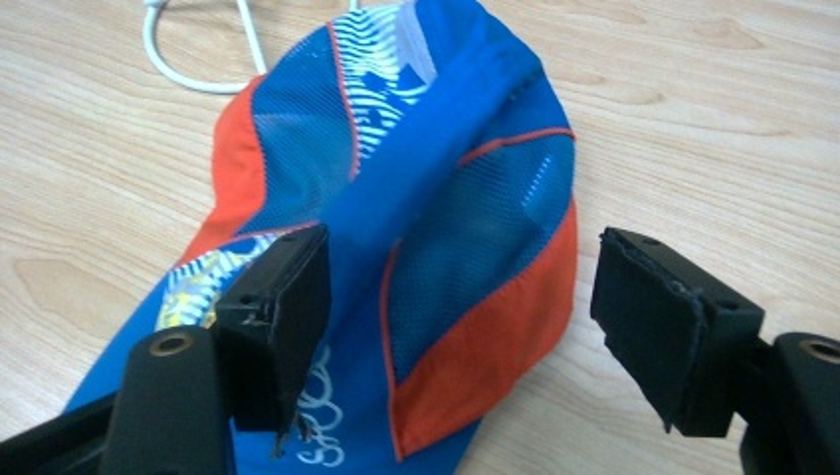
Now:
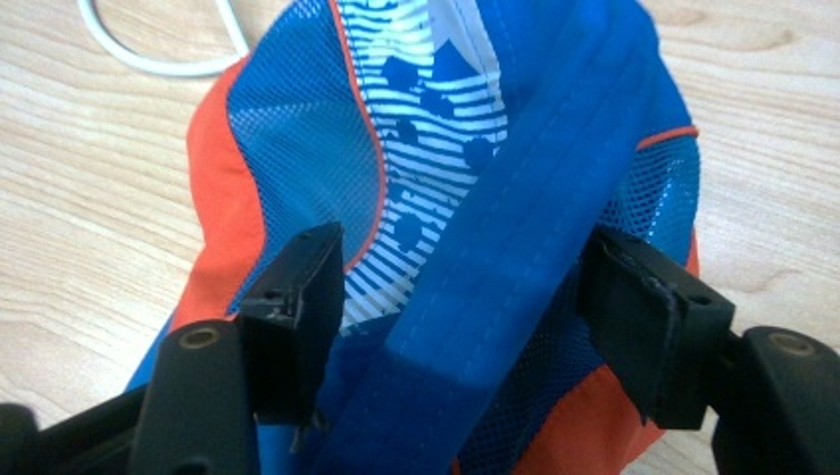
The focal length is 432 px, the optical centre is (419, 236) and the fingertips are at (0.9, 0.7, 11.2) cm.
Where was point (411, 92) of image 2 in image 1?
[380, 93]
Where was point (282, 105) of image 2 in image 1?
[291, 100]
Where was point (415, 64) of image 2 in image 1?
[384, 78]
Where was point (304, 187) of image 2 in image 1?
[299, 160]
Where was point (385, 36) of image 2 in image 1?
[367, 60]
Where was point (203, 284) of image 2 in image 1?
[208, 232]
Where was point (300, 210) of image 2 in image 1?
[294, 178]
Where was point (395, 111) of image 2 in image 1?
[368, 104]
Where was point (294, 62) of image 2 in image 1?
[302, 76]
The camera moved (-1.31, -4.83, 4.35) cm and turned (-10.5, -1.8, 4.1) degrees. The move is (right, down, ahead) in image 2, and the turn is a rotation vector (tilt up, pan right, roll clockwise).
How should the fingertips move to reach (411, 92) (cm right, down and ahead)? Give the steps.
Match in image 1: (380, 93)
Lens distortion: small
With the camera's turn undone = (380, 93) rotated by (10.5, 1.8, -4.1) degrees = (377, 2)
Shift in y = 2 - 92 = -90 px
Pixels from centre = 2 - 236 = -234 px
Depth = (focal length · move down - pixels from centre · move ahead) / shift = (432 · (-4.83) - (-234) · 4.35) / (-90) = (-2086.56 - (-1017.9)) / (-90) = -1068.66 / (-90) = 11.9 cm
Right of the camera = (x - centre x) · depth / focal length = (411 - 419) · 11.9 / 432 = -0.2 cm
Down from the camera = (y - centre y) · depth / focal length = (92 - 236) · 11.9 / 432 = -4.0 cm
Offset = (right, down, depth) - fingertips = (-0.2, -4.0, 11.9) - (0.9, 0.7, 11.2) = (-1.1, -4.7, 0.7) cm
Would closing now pinch that exact spot? no
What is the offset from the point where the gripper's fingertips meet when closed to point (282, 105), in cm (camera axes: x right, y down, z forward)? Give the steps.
Match in image 1: (291, 100)
Lens distortion: small
With the camera's turn undone = (291, 100) rotated by (10.5, 1.8, -4.1) degrees = (283, 19)
Shift in y = 19 - 105 = -86 px
Pixels from centre = 19 - 236 = -217 px
Depth = (focal length · move down - pixels from centre · move ahead) / shift = (432 · (-4.83) - (-217) · 4.35) / (-86) = (-2086.56 - (-943.95)) / (-86) = -1142.61 / (-86) = 13.3 cm
Right of the camera = (x - centre x) · depth / focal length = (282 - 419) · 13.3 / 432 = -4.2 cm
Down from the camera = (y - centre y) · depth / focal length = (105 - 236) · 13.3 / 432 = -4.0 cm
Offset = (right, down, depth) - fingertips = (-4.2, -4.0, 13.3) - (0.9, 0.7, 11.2) = (-5.1, -4.7, 2.1) cm
Would closing now pinch that exact spot? no
